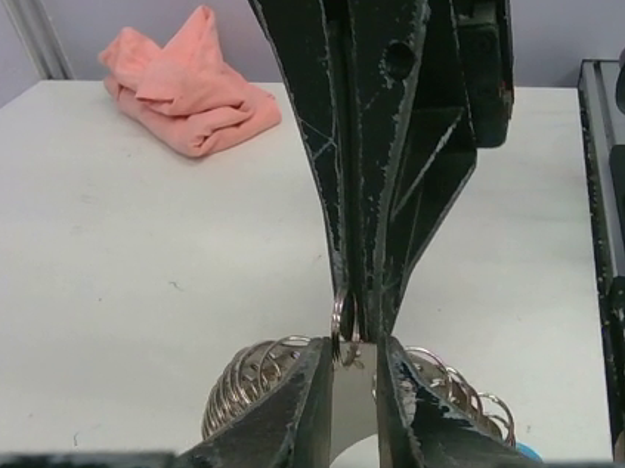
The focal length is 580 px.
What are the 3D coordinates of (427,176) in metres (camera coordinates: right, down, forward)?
(0.039, -0.019, 0.191)

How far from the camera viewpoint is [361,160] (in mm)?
155

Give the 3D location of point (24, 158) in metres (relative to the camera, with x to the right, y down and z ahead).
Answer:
(-0.310, -0.080, 0.655)

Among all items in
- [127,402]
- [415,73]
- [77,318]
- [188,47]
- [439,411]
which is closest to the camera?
[439,411]

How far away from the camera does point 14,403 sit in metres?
0.381

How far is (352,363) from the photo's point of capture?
16.6 cm

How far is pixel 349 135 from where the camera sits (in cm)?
15.8

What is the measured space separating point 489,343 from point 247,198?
0.266 m

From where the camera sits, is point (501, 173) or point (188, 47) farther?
point (188, 47)

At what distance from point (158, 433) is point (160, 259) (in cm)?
17.1

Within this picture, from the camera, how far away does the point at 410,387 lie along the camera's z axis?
102 millimetres

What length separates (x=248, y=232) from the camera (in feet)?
1.618

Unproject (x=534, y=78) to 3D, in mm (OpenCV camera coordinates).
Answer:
(274, -192, 703)

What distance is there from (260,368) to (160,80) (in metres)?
0.504

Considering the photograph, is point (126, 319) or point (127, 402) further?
point (126, 319)

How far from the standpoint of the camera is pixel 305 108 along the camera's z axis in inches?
6.27

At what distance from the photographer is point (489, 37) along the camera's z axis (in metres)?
0.165

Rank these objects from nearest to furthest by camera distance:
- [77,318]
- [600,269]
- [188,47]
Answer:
[600,269], [77,318], [188,47]

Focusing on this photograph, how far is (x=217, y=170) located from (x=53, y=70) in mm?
439

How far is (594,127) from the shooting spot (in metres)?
0.553

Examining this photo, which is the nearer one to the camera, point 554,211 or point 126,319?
point 126,319

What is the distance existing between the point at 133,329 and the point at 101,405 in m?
0.065
